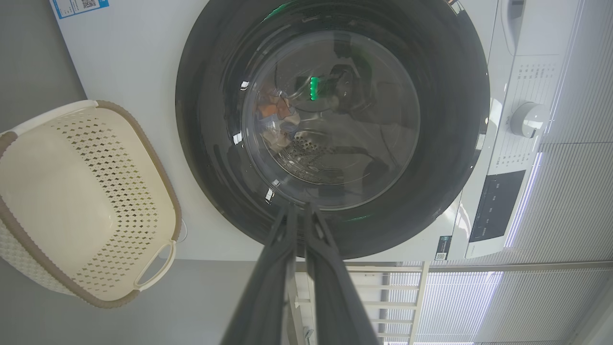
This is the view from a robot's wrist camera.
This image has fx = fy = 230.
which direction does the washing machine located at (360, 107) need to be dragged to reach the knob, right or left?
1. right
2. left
1

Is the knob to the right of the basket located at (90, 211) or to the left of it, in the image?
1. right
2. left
1

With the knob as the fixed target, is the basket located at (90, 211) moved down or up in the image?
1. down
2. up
2

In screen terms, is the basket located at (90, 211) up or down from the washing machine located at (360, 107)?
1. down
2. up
1

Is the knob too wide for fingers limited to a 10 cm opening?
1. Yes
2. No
2

